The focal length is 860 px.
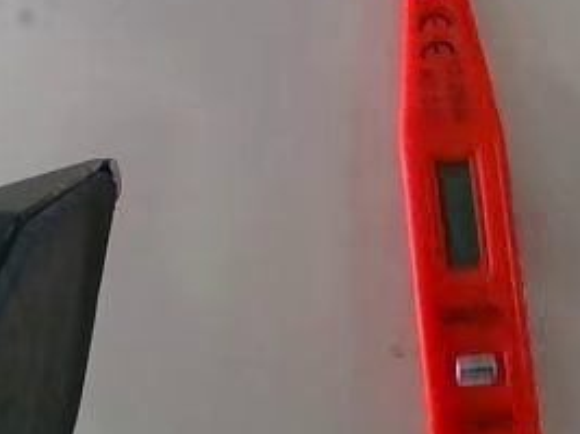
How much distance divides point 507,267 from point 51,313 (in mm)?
69

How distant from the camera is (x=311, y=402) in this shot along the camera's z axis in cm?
13.2

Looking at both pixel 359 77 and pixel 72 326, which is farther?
pixel 359 77

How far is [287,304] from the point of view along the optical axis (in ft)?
0.44

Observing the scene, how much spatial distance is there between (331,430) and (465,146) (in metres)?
0.05

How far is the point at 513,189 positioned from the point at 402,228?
0.059 feet

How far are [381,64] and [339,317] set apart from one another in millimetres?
40

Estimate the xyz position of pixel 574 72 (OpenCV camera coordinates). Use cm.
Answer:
(4.3, -2.2, 12.7)

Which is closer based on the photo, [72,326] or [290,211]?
[72,326]

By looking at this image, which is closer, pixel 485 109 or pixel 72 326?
pixel 72 326

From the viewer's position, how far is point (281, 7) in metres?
0.14

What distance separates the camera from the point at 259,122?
136 mm

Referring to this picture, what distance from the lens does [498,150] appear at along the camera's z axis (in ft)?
0.42

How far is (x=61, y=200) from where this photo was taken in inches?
3.36

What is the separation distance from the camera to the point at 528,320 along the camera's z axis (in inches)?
5.09

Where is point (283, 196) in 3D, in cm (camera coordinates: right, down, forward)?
(-0.1, -0.3, 13.5)

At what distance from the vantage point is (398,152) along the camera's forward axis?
0.14 metres

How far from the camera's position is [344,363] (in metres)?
0.13

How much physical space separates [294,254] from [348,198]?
0.01m

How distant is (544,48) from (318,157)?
39 millimetres

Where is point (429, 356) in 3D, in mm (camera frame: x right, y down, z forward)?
(20, 20, 126)
